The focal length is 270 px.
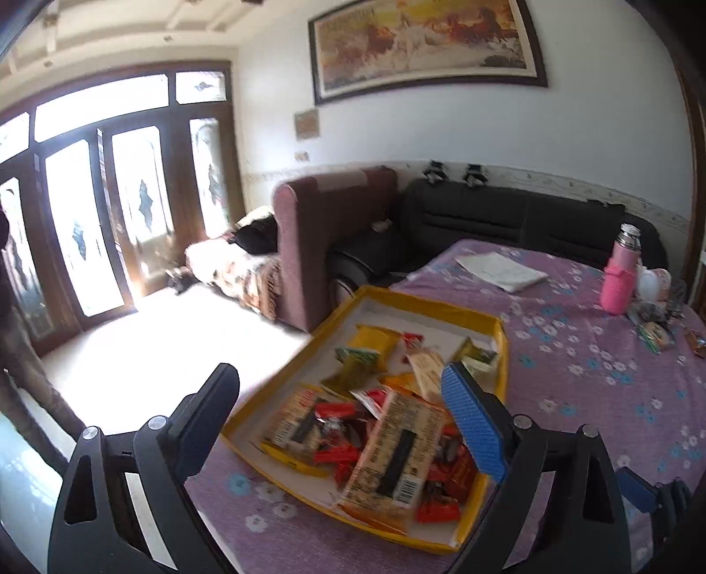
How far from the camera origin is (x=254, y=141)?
2.740 meters

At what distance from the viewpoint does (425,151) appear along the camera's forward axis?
168.6 cm

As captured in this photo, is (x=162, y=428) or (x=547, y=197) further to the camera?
(x=547, y=197)

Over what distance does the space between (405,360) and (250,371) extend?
127.1cm

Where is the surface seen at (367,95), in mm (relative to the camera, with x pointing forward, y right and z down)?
(1732, 221, -1517)

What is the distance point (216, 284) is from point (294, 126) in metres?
1.674

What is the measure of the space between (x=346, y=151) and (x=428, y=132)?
2.447ft

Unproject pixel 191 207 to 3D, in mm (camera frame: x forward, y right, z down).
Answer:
(2637, -1655, -923)

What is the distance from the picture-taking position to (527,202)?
4.024 feet

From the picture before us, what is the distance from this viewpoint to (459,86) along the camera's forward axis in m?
1.302

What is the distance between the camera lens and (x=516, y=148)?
4.184 ft

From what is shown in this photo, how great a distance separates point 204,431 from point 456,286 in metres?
0.511

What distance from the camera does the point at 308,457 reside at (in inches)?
8.24

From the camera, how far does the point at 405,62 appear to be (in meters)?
1.418

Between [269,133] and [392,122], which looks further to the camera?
[269,133]

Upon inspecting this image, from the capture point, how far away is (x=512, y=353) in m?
0.332

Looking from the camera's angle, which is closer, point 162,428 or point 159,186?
point 162,428
